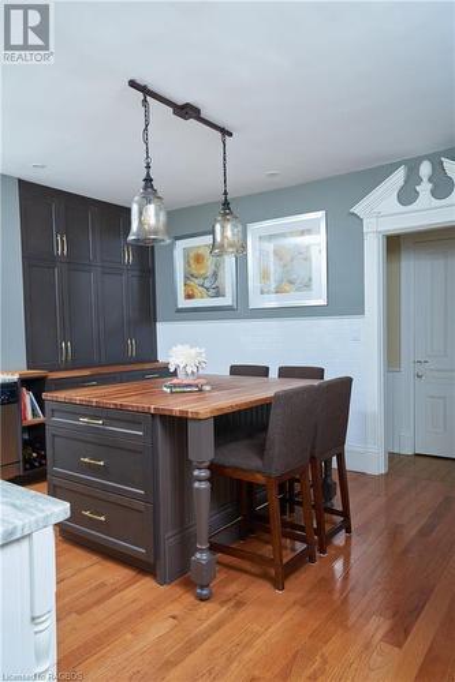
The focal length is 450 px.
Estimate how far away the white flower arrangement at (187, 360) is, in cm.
268.6
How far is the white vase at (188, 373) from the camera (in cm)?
275.0
